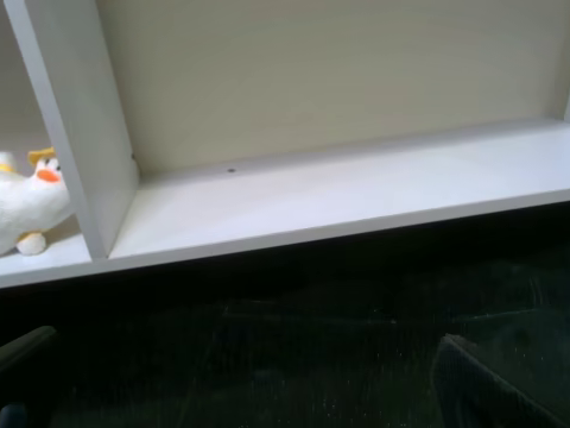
From the camera, how far is the shelf @ x=346, y=192 (centimetres)? Roughly is fine.

37cm

From the camera, how far is the spot at x=447, y=362 (centimetres)? Roughly is fine.

10cm

From the camera, how far is the spot at x=12, y=205 (centimetres)? Roughly is fine.

28cm

From the camera, how far is the spot at x=359, y=382 (centimetres)? Roughly is fine.

29cm

From the camera, how far is the spot at x=290, y=265 (centimetres)? Roughly is fine.

43cm

